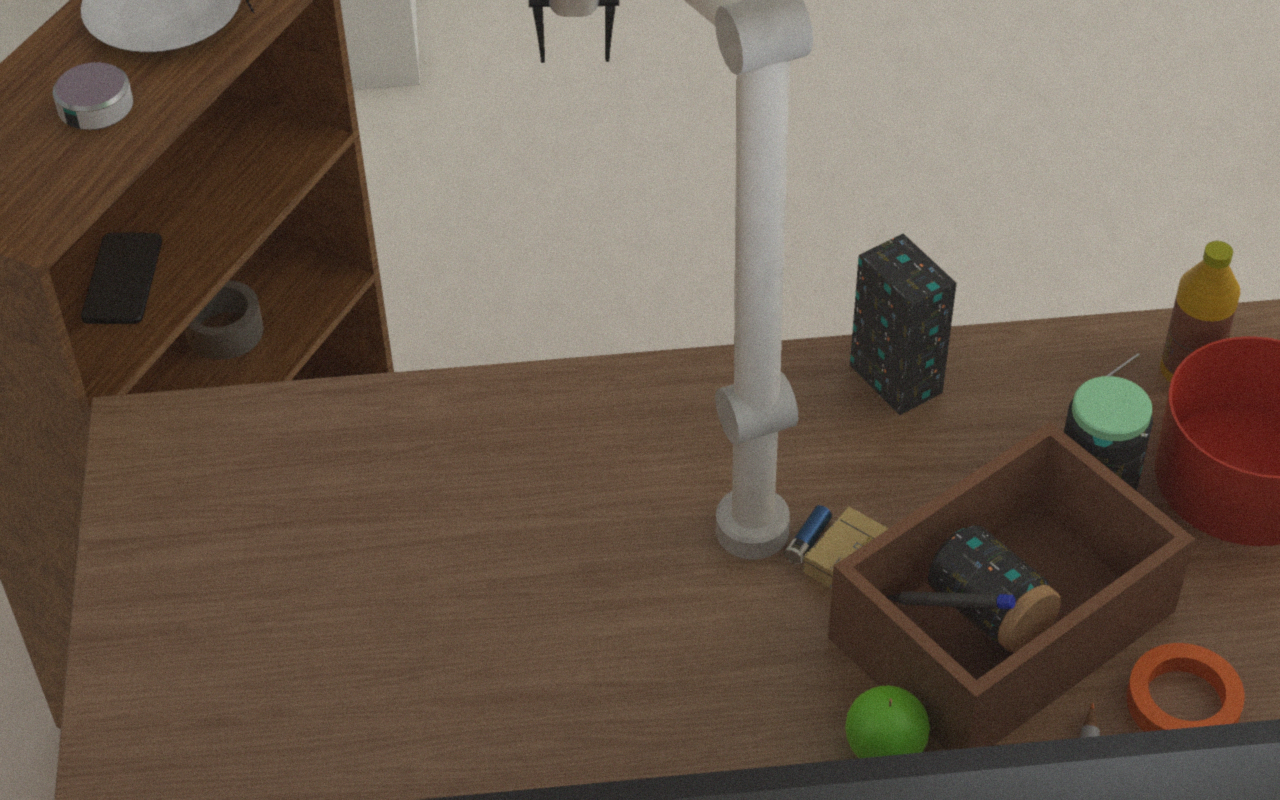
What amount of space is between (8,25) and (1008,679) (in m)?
2.878

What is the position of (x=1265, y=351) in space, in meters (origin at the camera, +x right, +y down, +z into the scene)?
(0.676, -0.052, 2.373)

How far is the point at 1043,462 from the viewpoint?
2.297 m

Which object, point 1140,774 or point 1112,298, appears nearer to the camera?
point 1140,774

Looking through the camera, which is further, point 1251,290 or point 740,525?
point 1251,290

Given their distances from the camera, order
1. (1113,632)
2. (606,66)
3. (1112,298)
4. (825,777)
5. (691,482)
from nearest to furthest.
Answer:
1. (825,777)
2. (1113,632)
3. (691,482)
4. (1112,298)
5. (606,66)

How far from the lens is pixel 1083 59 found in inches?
163.30

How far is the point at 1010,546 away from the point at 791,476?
0.815 ft

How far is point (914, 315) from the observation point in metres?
2.334

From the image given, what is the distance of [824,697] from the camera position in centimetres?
219.7

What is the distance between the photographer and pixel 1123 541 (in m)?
2.252

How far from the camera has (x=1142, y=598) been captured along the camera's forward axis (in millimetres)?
2178

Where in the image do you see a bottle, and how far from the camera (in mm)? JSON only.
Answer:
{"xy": [1201, 307], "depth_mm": 2374}

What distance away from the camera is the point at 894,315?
7.742 ft

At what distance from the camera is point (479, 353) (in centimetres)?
365.9

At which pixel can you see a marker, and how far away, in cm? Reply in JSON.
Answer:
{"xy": [954, 599], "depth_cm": 213.8}

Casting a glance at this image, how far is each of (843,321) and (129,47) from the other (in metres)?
1.508

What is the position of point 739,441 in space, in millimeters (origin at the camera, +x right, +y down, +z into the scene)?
(99, 41, 2173)

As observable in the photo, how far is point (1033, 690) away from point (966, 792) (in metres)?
0.516
